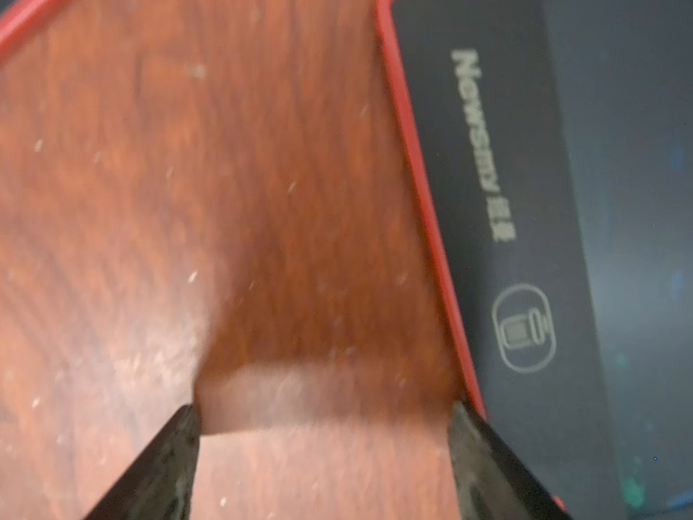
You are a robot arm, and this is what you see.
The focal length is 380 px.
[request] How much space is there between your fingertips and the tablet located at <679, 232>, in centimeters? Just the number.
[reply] 9.1
